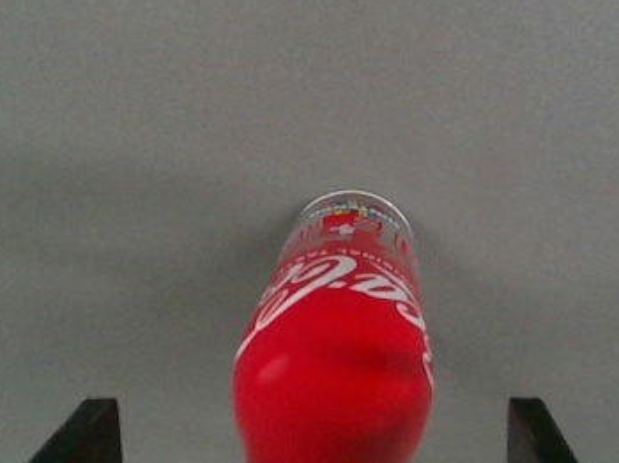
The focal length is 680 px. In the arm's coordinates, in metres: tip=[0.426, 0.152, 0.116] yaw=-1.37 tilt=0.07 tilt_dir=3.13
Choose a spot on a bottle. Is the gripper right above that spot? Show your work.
Bottle: at (331, 386)
Spot straight below the gripper: (307, 412)
Error right in the image: about 0.006 m
Error up in the image: about 0.009 m
Image right, in the arm's axes = (cos(yaw), sin(yaw)) = (cos(-1.37), sin(-1.37)) = (0.199, -0.980)
Image up, in the arm's axes = (-sin(yaw), cos(yaw)) = (0.980, 0.199)
Move = error right * image right + error up * image up = 0.006 * (0.199, -0.980) + 0.009 * (0.980, 0.199) = (0.010, -0.004) m
Target = tip + move = (0.426, 0.152) + (0.010, -0.004) = (0.436, 0.148) m
Length of the move = sqrt(0.010^2 + (-0.004)^2) = 0.011 m
Lined up (within 0.02 m)? 0.011 < 0.02, so yes
